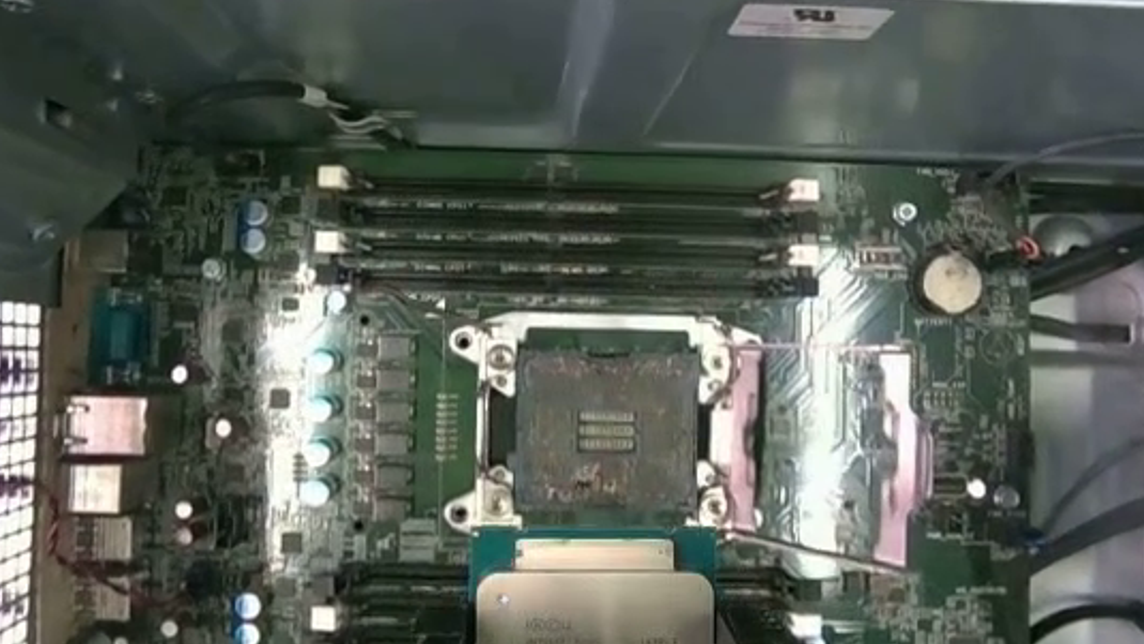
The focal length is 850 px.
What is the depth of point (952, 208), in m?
0.286
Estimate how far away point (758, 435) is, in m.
0.281
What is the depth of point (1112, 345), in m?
0.301
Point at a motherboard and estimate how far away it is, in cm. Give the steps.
Position in the image: (390, 356)
Endpoints: (151, 433), (1025, 440)
Apparent size = sqrt((1025 - 151)^2 + (440 - 433)^2) = 874 px
Physical size: about 28.2 cm
Distance = focal length * physical size / apparent size = 850 * 28.2 / 874 = 27.4 cm
